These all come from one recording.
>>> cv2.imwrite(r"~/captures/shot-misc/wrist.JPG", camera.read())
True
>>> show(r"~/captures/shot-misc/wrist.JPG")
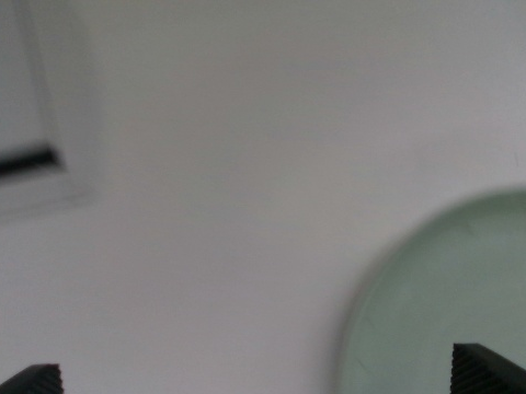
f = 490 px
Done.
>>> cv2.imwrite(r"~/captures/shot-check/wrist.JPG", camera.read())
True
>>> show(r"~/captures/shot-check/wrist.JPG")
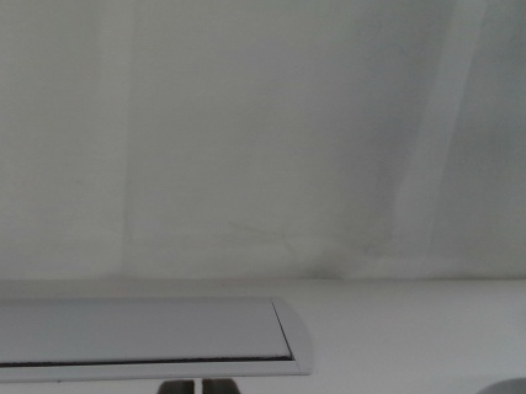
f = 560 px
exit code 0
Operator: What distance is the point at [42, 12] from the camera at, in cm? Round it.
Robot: 46
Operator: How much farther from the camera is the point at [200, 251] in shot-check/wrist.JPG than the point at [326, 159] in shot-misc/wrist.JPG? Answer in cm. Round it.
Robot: 33
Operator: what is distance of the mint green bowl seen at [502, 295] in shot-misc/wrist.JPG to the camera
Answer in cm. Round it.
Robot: 23
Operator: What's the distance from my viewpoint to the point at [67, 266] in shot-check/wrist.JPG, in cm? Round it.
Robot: 56
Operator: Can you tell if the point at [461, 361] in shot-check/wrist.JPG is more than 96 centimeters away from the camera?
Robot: no
